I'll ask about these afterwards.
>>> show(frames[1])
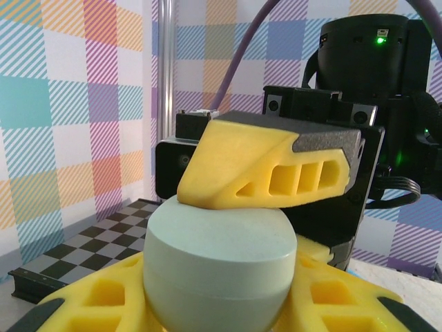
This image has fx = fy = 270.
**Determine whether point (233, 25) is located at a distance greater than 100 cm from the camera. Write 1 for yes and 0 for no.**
0

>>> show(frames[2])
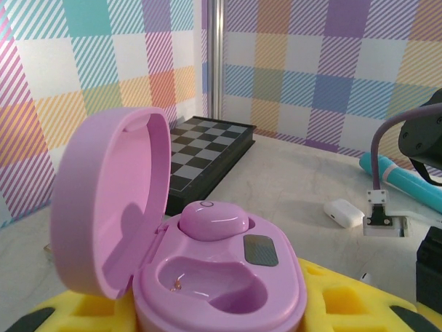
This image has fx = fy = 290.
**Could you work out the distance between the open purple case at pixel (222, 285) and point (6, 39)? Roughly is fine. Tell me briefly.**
Looks like 50 cm.

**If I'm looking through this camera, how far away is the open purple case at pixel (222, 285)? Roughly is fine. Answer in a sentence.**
It's about 7 cm away.

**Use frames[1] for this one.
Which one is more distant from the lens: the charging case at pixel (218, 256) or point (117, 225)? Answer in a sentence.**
Point (117, 225) is deeper.

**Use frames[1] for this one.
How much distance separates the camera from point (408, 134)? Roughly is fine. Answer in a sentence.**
I'd estimate 19 cm.

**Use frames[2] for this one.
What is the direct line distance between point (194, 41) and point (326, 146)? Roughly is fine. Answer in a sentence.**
My estimate is 45 cm.

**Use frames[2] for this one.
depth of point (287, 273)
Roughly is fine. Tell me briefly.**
Somewhere near 7 cm.

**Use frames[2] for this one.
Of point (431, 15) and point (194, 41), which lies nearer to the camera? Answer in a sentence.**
The closer one is point (431, 15).

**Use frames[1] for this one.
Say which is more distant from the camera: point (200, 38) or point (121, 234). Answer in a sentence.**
I'd go with point (200, 38).

